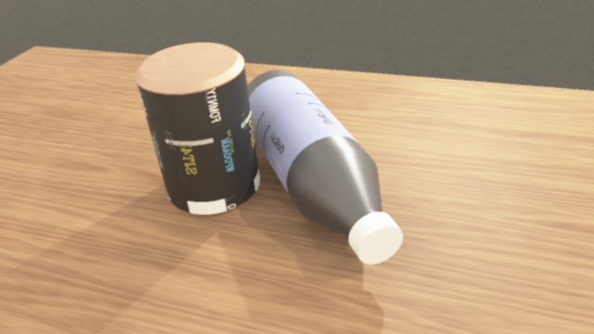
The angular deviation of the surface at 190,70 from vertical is 90 degrees.
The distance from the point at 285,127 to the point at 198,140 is 0.067m.
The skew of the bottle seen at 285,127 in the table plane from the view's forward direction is 19 degrees.
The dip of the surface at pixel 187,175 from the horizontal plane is 90 degrees.
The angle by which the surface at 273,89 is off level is 16 degrees.
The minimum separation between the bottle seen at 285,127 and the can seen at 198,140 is 0.005m.
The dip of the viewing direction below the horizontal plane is 36 degrees.
